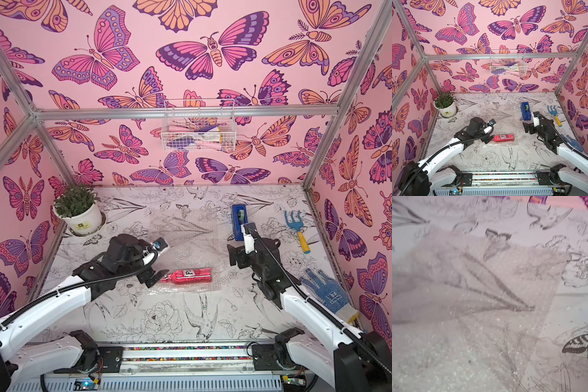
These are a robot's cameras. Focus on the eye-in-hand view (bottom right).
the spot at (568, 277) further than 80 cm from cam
nope
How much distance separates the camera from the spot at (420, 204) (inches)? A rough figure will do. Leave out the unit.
24
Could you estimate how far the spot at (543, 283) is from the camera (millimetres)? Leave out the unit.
326
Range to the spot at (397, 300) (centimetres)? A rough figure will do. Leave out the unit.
39
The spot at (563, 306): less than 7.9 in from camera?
nope
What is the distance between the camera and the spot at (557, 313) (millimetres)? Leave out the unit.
283
